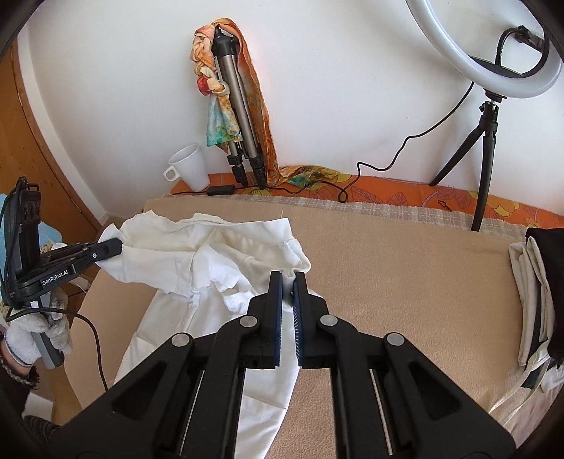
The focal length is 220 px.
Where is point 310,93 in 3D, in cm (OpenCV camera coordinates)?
(4.6, -21.3, 31.3)

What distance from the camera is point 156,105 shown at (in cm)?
42.1

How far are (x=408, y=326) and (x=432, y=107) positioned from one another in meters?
0.315

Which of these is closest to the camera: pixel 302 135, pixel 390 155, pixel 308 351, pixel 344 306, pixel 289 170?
pixel 308 351

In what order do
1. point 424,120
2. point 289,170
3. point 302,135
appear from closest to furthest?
point 424,120, point 302,135, point 289,170

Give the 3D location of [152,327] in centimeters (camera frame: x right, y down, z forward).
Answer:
(-19.1, 15.4, 25.2)

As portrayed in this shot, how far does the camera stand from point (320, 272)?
270 mm

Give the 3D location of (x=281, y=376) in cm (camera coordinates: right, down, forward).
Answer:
(-0.1, 15.8, 18.4)

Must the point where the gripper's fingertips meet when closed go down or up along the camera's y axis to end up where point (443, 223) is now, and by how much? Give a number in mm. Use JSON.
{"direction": "up", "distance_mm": 36}

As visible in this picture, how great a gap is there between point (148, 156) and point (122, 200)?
22.90 inches

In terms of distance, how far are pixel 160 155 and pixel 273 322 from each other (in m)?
0.650

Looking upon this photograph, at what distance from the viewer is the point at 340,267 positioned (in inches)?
10.59

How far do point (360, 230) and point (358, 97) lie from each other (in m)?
0.210

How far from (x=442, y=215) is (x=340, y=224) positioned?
17.3 centimetres

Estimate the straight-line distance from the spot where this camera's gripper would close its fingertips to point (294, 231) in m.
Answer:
0.202

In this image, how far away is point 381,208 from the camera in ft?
1.060

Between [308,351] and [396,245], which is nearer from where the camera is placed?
[308,351]

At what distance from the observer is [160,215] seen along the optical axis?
1.490 ft

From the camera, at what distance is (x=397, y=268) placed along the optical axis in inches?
9.67

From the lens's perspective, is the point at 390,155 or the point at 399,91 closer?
the point at 399,91

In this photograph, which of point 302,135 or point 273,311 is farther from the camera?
point 302,135

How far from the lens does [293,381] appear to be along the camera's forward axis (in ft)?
0.579

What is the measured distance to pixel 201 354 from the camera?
0.200 ft

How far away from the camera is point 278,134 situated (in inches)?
15.54

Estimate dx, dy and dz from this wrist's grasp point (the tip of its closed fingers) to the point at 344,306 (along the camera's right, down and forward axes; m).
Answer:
(0.071, 0.060, 0.103)

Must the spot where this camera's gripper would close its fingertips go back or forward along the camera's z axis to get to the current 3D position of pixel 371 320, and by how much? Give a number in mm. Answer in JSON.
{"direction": "forward", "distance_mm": 83}

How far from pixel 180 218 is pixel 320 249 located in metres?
0.299
